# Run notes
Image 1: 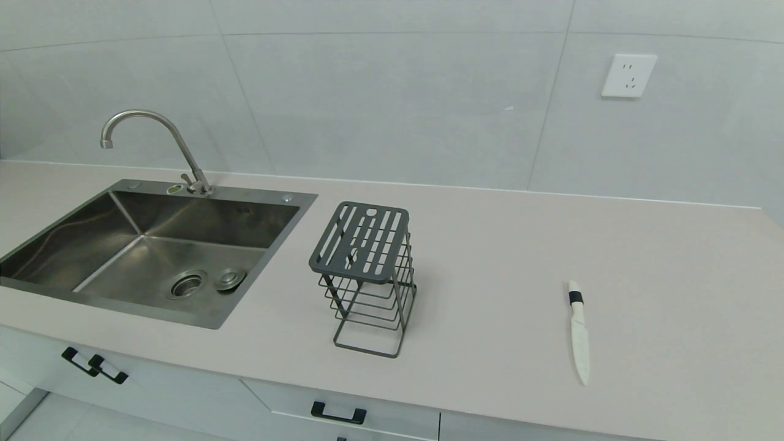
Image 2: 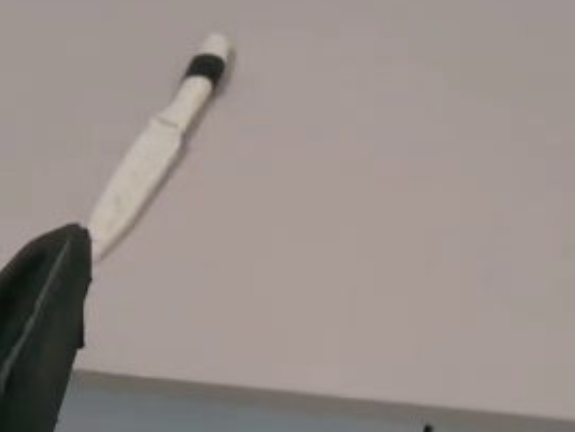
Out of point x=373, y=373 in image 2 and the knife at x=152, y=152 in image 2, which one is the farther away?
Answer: the knife at x=152, y=152 in image 2
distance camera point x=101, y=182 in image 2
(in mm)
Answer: 403 millimetres
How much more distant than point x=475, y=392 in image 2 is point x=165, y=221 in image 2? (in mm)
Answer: 79 millimetres
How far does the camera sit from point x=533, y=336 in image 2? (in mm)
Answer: 316 millimetres
